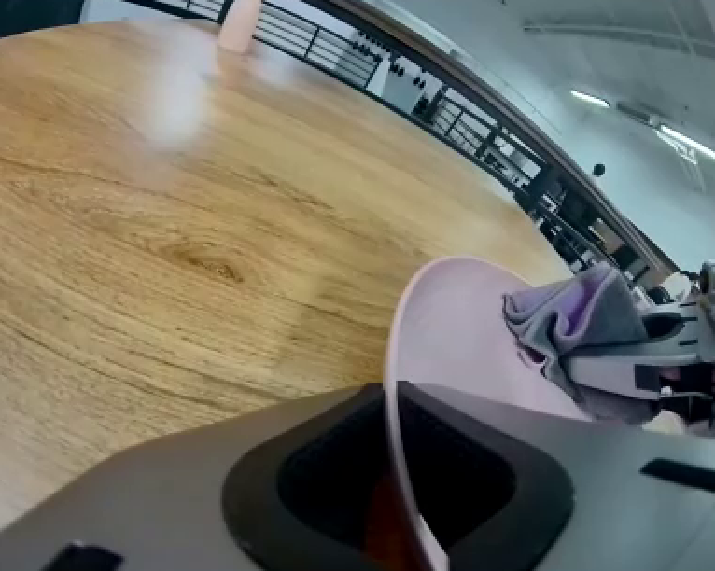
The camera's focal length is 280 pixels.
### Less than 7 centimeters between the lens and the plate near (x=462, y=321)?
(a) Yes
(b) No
(b)

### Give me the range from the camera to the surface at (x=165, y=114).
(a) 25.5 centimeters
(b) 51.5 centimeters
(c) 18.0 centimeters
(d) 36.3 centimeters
(c)

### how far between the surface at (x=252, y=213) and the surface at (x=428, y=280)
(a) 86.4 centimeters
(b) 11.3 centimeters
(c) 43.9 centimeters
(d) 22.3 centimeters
(b)

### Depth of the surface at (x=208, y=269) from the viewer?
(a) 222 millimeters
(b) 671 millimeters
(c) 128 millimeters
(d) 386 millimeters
(c)

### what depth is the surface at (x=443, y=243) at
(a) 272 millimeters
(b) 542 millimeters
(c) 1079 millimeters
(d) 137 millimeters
(a)

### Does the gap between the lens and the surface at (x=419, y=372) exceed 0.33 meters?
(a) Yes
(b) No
(b)

